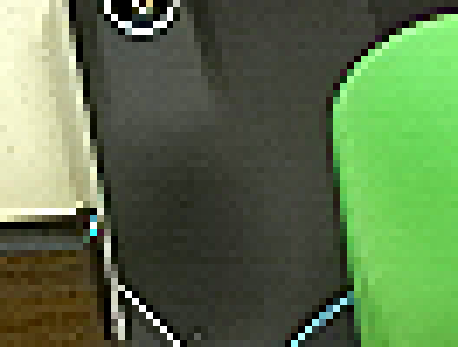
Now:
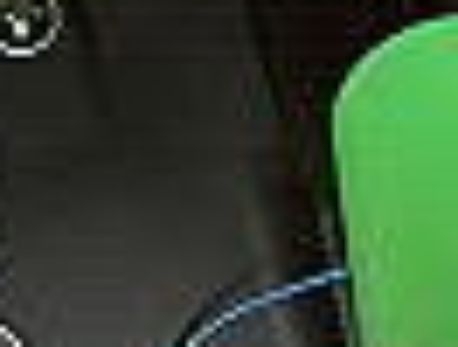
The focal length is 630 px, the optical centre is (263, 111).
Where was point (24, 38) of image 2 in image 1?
[144, 17]
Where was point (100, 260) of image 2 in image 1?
[224, 238]
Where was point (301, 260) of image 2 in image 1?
hidden
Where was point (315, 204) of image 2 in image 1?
hidden
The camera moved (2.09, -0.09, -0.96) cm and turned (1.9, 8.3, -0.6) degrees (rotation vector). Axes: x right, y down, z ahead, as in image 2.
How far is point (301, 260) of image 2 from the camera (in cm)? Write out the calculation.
In image 1: hidden, so can't triangulate
Estimated depth: about 43.5 cm
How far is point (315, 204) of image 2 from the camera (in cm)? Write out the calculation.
In image 1: hidden, so can't triangulate
Estimated depth: about 43.0 cm
